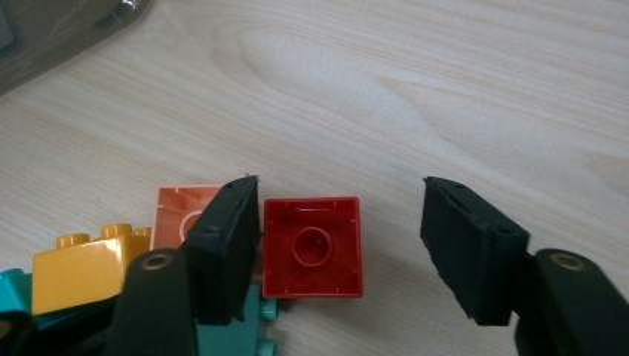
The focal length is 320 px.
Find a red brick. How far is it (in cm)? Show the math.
Location: (313, 246)
Edges: (313, 199), (313, 295)
Apparent size = 295 - 199 = 96 px
Actual size: about 3.1 cm
Depth = focal length * actual size / apparent size = 320 * 3.1 / 96 = 10.3 cm
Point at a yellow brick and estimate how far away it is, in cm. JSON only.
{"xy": [73, 270], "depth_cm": 10.1}
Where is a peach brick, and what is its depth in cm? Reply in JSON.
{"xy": [174, 212], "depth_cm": 11.4}
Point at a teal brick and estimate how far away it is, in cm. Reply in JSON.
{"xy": [238, 337], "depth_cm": 10.3}
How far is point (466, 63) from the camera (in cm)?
13.9
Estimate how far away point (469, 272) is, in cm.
7.3
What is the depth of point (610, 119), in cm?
12.8
